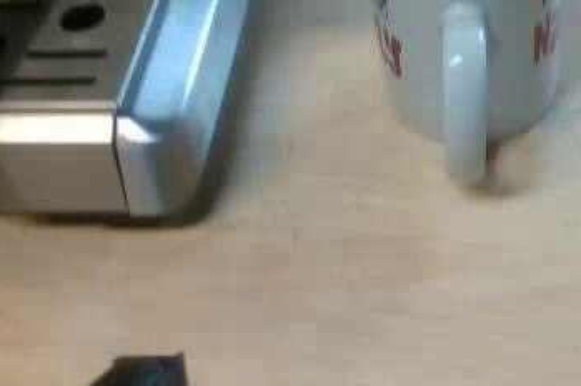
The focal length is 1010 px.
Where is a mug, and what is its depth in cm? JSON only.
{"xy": [465, 10], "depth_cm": 38.2}
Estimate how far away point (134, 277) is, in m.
0.414
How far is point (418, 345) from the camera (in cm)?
38.5
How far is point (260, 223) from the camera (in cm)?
42.8
